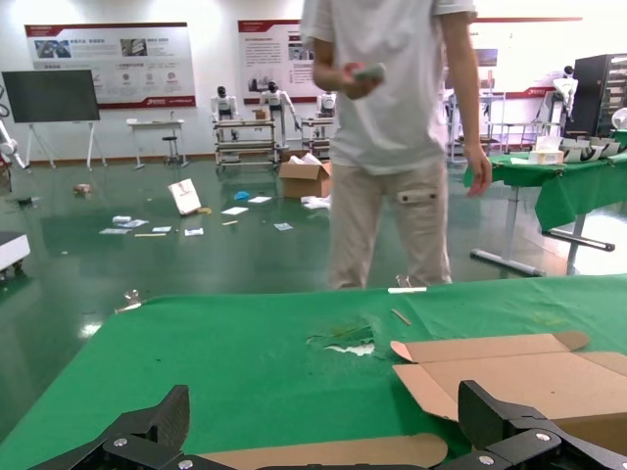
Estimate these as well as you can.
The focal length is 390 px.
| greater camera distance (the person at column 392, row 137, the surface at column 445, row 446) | the person at column 392, row 137 |
